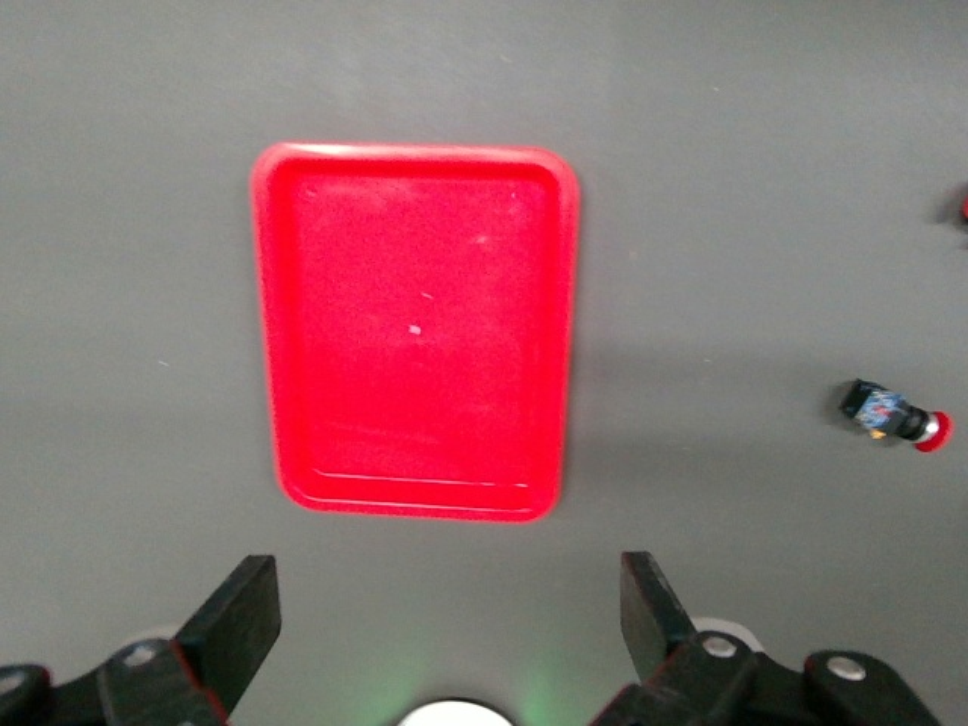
the red tray_width:
10.5 in
